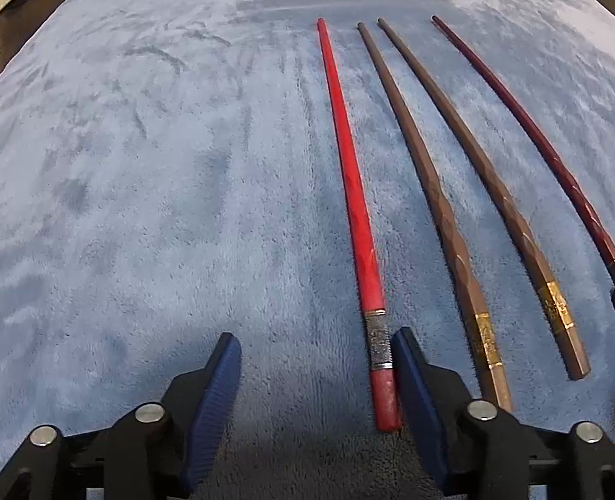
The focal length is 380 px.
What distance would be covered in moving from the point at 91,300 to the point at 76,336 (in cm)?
1.6

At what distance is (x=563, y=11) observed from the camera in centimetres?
26.7

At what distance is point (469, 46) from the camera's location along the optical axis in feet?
0.686

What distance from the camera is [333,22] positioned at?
221 millimetres

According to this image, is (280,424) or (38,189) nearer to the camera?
(280,424)

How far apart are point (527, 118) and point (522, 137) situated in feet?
0.063

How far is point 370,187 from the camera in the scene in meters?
0.152

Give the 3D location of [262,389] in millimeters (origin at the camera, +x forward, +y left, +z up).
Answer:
(115, 14, -45)

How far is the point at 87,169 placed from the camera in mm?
161

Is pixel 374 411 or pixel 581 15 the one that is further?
pixel 581 15

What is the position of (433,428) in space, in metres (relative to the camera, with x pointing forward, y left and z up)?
(0.075, -0.028, -0.040)

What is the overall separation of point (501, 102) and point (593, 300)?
0.389ft

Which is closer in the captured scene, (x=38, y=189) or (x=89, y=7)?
(x=38, y=189)

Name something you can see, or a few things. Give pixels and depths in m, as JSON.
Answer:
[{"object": "bright red chopstick", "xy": [348, 184], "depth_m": 0.150}, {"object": "cloth-covered table", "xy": [96, 184], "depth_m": 0.157}, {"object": "grey-blue fleece mat", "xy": [65, 209], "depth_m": 0.150}]

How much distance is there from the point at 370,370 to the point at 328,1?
0.254m

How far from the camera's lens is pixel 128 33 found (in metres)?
0.228

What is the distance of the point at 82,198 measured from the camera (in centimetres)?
15.3

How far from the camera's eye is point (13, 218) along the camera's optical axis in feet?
0.487
